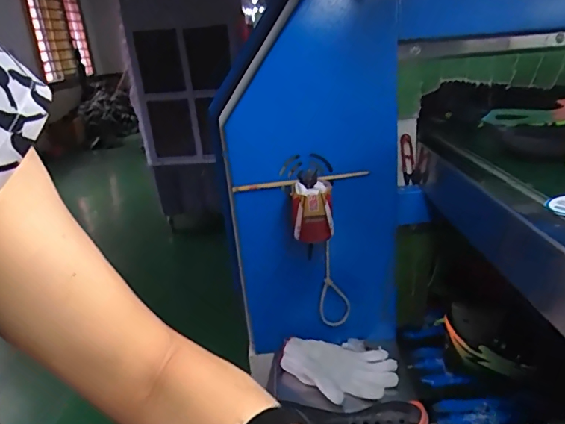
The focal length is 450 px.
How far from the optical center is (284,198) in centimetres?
76.5

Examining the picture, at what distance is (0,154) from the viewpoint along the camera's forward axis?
223 mm

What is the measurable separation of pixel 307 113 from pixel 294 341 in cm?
41.6

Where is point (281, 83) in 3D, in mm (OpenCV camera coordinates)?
(-1, -235, 837)

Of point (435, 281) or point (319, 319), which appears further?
point (435, 281)

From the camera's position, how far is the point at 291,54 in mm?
785

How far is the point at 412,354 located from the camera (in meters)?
0.86

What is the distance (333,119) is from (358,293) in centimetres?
35.0

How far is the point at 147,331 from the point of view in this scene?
318 millimetres

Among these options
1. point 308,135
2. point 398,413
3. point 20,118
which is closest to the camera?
point 20,118

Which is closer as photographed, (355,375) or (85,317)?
(85,317)

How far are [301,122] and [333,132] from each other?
0.235 ft

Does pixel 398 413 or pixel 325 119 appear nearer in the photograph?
pixel 398 413

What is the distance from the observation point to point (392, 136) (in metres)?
0.76

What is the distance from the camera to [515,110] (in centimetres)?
80.3

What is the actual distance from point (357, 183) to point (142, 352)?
1.915ft

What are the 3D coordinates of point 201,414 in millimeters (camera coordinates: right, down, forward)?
(-52, 132, 299)

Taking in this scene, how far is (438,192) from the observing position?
0.66 meters

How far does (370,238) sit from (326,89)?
0.954 feet

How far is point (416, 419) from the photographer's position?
2.107 ft

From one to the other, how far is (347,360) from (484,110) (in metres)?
0.53

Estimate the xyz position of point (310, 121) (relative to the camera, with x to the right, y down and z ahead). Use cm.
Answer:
(5.3, -16.7, 83.2)

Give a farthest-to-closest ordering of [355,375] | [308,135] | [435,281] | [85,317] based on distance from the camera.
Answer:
[435,281] > [308,135] > [355,375] > [85,317]
